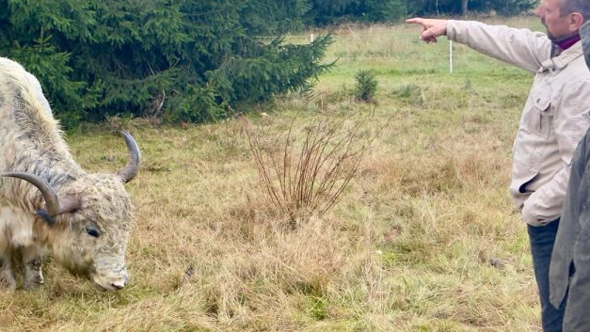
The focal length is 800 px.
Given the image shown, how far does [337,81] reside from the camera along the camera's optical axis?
60.2 feet

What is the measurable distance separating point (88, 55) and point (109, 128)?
127 cm

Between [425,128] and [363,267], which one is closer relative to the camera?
[363,267]

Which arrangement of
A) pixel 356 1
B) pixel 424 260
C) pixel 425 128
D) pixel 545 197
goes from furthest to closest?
pixel 356 1 → pixel 425 128 → pixel 424 260 → pixel 545 197

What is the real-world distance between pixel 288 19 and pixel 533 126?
12051 mm

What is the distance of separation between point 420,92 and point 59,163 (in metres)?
10.7

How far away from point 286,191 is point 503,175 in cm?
278

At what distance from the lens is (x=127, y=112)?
44.2ft

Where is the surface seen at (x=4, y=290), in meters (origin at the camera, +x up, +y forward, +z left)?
(-0.95, 6.09, 2.22)

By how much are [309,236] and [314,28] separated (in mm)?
23792

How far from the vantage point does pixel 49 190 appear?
541 centimetres

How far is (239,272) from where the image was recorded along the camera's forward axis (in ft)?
20.0

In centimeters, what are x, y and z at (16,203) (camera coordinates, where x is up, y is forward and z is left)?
(-28, 599, 210)

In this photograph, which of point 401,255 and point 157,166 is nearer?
point 401,255

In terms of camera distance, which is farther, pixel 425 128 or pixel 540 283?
pixel 425 128

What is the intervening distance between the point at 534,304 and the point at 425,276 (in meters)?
0.92

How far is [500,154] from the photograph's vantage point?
1000 cm

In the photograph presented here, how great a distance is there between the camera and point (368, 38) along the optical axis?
26.0 metres

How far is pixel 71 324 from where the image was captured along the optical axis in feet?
17.4

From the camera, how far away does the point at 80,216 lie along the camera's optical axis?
5575 millimetres

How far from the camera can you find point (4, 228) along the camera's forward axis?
19.7 feet

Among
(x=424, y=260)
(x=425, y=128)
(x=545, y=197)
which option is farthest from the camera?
(x=425, y=128)

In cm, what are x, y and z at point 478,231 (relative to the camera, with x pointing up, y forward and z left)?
(-59, 724, -166)
